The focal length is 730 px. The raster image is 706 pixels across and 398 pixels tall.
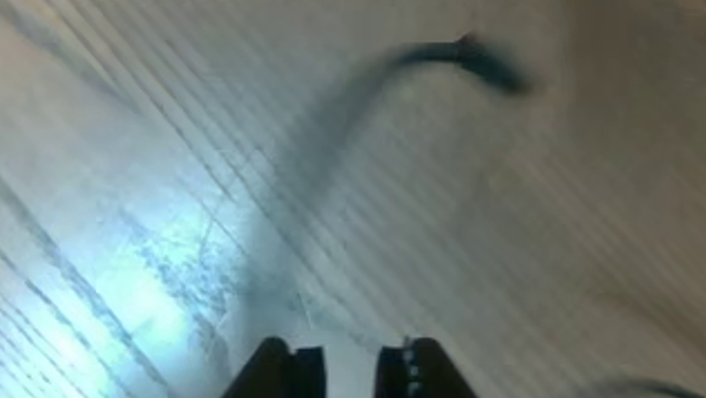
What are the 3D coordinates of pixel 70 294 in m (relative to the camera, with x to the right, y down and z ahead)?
(-0.119, 0.040, 0.311)

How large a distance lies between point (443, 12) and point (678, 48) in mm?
93

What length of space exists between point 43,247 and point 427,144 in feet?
0.549

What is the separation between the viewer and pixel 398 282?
301 mm

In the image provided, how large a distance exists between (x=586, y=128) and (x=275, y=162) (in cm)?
12.5

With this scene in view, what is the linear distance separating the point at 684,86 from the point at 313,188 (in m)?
0.153

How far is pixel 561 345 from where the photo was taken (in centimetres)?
29.9

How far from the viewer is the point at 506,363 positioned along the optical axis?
0.302 metres

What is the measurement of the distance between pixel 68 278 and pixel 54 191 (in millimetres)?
37

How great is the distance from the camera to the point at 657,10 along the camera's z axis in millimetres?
279

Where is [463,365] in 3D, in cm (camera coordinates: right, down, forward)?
(4.5, 6.7, 30.3)

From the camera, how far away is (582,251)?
11.57 inches

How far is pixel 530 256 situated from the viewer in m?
0.295

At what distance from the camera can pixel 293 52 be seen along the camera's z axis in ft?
0.956

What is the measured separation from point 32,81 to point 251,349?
0.145 meters

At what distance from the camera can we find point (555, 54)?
11.20 inches

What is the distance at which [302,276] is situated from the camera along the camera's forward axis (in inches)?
11.93

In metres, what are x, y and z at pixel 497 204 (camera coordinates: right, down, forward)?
(0.058, 0.002, 0.294)
